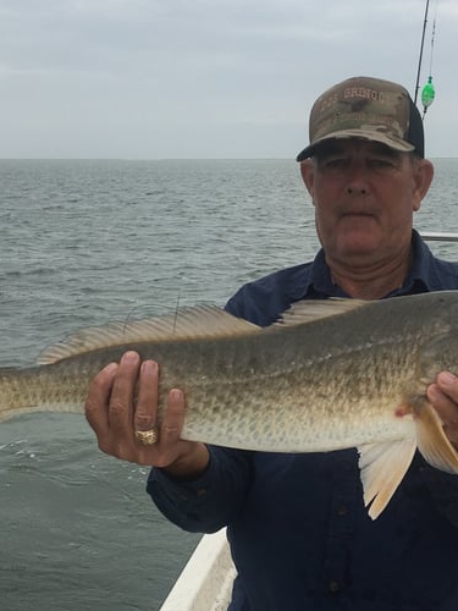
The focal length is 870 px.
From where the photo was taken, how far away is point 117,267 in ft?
96.9

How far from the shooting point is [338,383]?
2.83 meters

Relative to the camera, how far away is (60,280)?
26.3 m

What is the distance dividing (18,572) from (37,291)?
1593cm

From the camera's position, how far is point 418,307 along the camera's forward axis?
9.03ft

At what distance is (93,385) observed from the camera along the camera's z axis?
9.52 ft

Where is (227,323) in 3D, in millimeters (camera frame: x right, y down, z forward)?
(-2, 62, 3050)

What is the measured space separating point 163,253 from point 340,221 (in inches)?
1181

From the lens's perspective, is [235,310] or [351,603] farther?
[235,310]

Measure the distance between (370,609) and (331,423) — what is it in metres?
0.58

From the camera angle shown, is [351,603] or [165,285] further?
[165,285]

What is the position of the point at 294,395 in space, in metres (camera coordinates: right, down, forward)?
(0.22, 0.30, 2.87)

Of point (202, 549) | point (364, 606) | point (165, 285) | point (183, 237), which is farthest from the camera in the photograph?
point (183, 237)

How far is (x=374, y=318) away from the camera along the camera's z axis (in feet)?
9.23

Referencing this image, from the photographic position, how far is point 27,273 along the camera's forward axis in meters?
27.8

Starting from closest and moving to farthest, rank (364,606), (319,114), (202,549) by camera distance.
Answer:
(364,606) → (319,114) → (202,549)

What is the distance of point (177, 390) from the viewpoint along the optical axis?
9.36 ft

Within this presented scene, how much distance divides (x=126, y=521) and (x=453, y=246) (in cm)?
571

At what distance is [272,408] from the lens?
285 cm

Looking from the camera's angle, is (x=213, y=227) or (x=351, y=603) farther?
(x=213, y=227)

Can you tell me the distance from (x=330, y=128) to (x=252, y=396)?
0.96 metres

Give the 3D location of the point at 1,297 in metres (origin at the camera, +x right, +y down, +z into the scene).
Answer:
(-5.92, -0.21, 23.39)

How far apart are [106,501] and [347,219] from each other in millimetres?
8256
